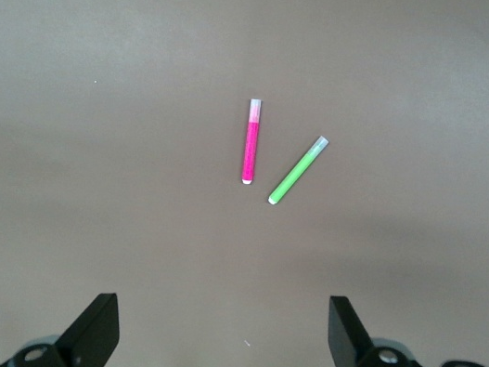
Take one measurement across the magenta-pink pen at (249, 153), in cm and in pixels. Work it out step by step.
True size ≈ 13.3 cm
Edge pixels: (246, 183), (256, 98)
Size in pixels = sqrt((256 - 246)^2 + (183 - 98)^2) = 86 px
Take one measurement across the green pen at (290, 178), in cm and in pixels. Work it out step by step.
True size ≈ 13.2 cm
Edge pixels: (270, 203), (325, 138)
Size in pixels = sqrt((325 - 270)^2 + (203 - 138)^2) = 85 px
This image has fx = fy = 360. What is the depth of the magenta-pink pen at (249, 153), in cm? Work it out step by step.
Distance from the camera = focal length * true size / size in pixels = 360 * 13.3 / 86 = 55.7 cm
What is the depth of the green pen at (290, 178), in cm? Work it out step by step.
Distance from the camera = focal length * true size / size in pixels = 360 * 13.2 / 85 = 55.9 cm
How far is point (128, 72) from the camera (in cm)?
55.9
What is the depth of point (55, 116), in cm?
57.4
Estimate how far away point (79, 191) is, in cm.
59.3
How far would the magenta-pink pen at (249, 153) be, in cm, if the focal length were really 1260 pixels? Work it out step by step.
Distance from the camera = focal length * true size / size in pixels = 1260 * 13.3 / 86 = 194.9 cm
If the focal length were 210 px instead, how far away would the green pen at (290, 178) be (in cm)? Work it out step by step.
Distance from the camera = focal length * true size / size in pixels = 210 * 13.2 / 85 = 32.6 cm
